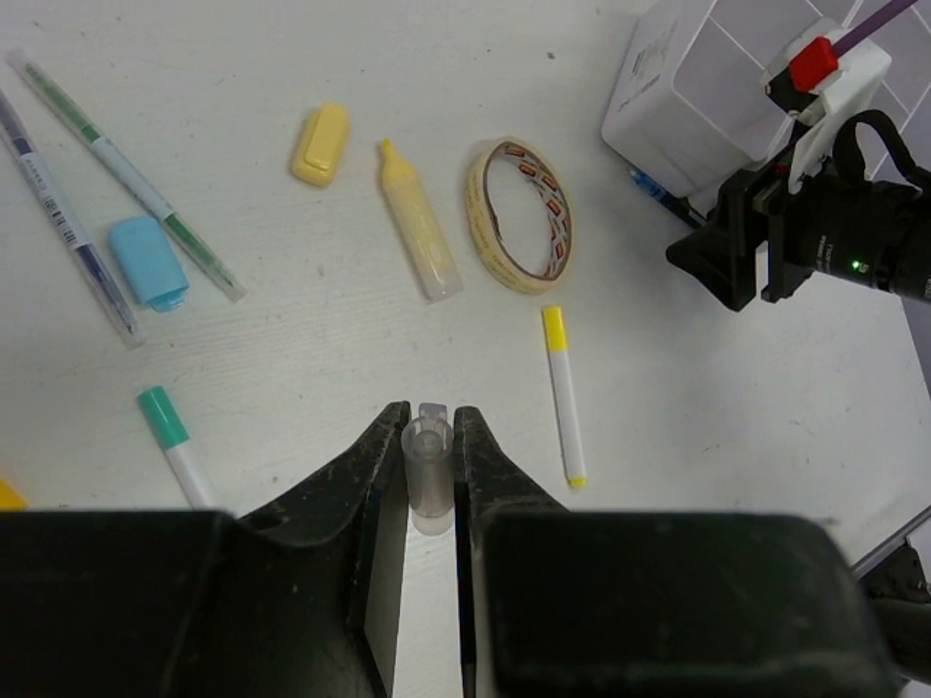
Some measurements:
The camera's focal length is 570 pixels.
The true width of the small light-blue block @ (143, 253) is 2.4 centimeters.
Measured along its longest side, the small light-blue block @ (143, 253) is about 4.6 centimeters.
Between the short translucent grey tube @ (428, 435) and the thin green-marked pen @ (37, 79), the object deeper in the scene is the thin green-marked pen.
